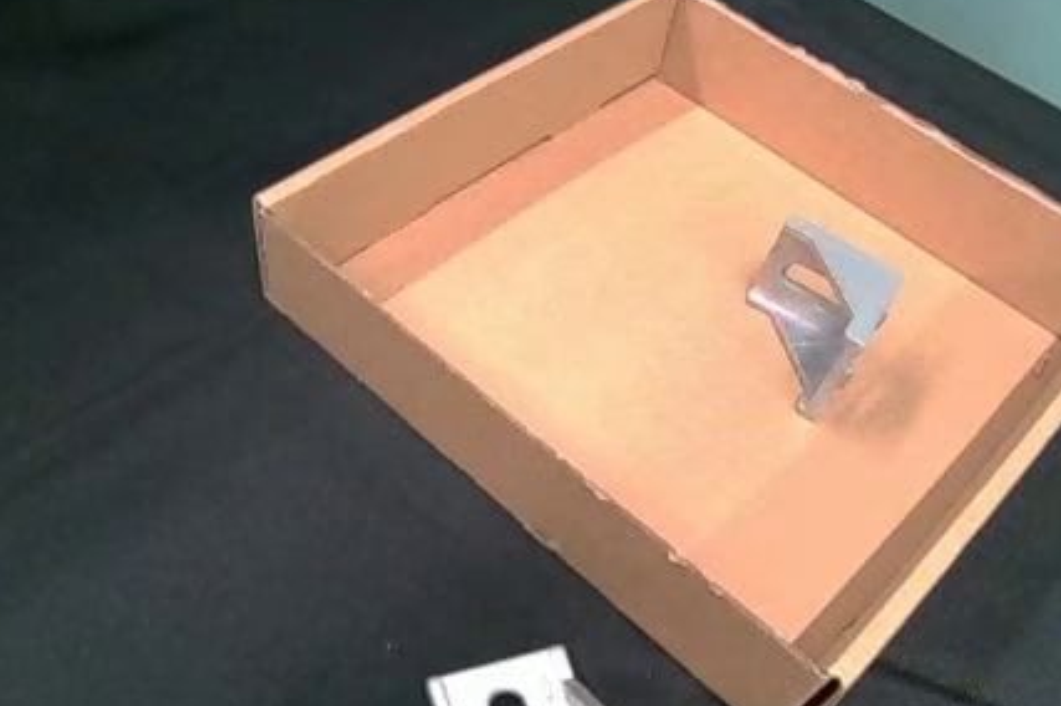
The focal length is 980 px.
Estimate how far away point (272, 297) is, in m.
0.302
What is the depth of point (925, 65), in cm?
42.5
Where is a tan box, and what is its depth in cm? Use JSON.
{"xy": [525, 259], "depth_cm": 32.7}
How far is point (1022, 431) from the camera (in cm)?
26.9
